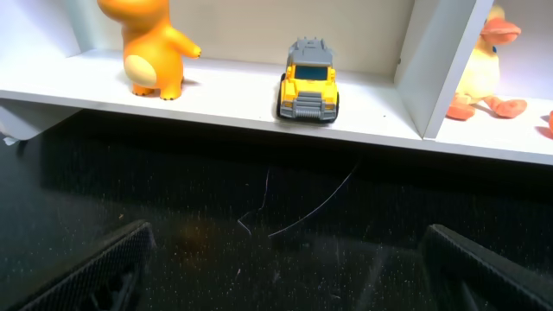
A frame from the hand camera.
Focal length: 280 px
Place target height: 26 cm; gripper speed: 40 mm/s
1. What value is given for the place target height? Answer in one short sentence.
The place target height is 26 cm.
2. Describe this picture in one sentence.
A white shelf holding several colourful toys stands above a glossy black surface, with dark gripper fingers showing at the lower edges.
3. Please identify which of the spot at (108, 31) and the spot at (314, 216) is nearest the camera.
The spot at (108, 31) and the spot at (314, 216) differ in depth, and the closer of them is the spot at (314, 216).
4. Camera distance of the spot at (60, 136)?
The z-distance from the camera to the spot at (60, 136) is 43.9 centimeters.
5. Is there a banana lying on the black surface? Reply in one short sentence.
No, there is no banana on the black surface.
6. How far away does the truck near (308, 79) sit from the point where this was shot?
The truck near (308, 79) sits 27.5 centimeters from the camera.
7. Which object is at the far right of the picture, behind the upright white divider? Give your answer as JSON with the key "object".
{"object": "yellow plush toy with orange feet"}
